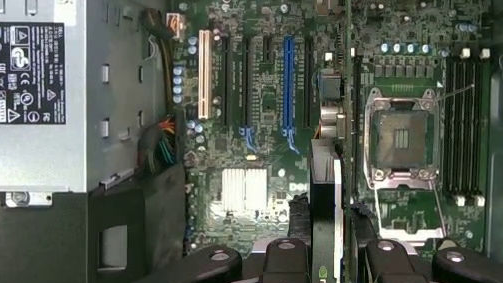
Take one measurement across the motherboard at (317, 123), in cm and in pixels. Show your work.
Physical size ~ 30.6 cm
Edge pixels: (186, 133), (487, 112)
Size in the image = sqrt((487 - 186)**2 + (133 - 112)**2) = 302 px
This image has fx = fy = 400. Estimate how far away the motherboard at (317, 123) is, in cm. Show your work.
Depth = focal length * physical size / size in the image = 400 * 30.6 / 302 = 40.5 cm
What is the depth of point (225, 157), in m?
0.395
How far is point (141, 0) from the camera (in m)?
0.330
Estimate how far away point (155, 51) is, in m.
0.358
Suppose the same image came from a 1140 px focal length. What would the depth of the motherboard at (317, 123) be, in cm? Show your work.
Depth = focal length * physical size / size in the image = 1140 * 30.6 / 302 = 115.5 cm
